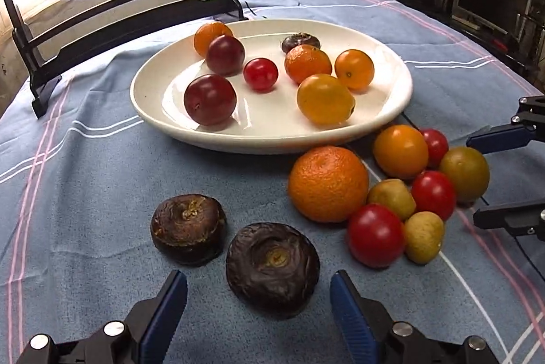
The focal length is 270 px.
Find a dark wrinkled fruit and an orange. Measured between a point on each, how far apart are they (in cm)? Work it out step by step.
Dark wrinkled fruit: at (273, 262), depth ≈ 11.7 cm
Orange: at (327, 188), depth ≈ 13.0 cm
Difference in the image plane ≈ 4.3 cm
Depth difference = 13.0 - 11.7 = 1.3 cm
Straight-line distance = √(difference in the image plane² + depth difference²) = √(4.3² + 1.3²) = 4.5 cm
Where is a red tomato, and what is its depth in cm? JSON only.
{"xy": [373, 236], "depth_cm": 11.6}
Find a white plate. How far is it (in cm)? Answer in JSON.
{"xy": [265, 122], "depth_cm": 20.1}
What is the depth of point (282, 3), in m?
0.471
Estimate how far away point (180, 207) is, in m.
0.142
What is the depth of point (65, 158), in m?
0.183
